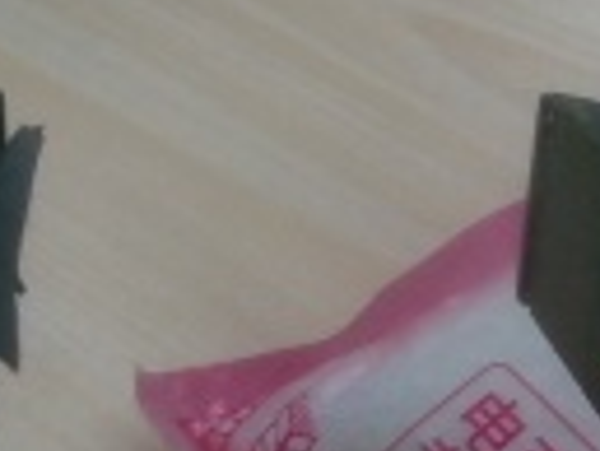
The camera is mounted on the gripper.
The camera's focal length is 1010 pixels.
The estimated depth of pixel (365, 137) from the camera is 22.5 cm.
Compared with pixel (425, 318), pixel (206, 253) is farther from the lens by 4.5 cm.
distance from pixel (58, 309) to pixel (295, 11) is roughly 9.8 cm
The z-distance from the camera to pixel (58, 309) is 19.4 cm.
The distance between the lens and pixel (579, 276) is 9.5 cm.
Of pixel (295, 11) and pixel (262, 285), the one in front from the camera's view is pixel (262, 285).
